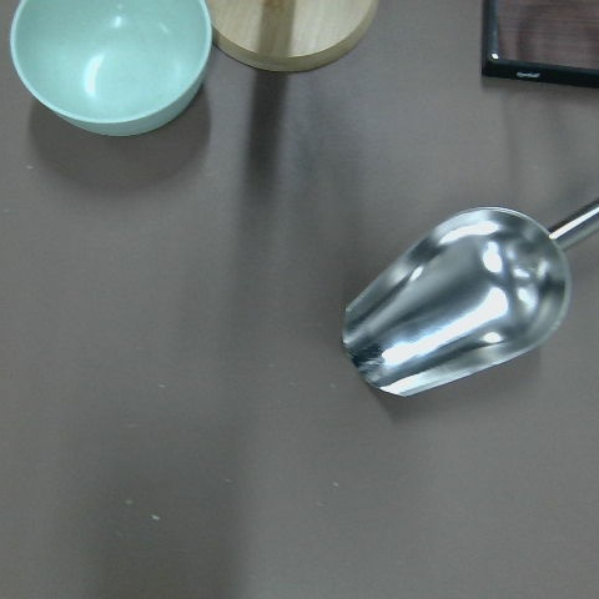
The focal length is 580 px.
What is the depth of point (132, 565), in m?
0.360
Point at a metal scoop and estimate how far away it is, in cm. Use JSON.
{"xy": [464, 300], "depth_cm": 37.7}
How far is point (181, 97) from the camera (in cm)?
38.5
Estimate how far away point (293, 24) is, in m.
0.444
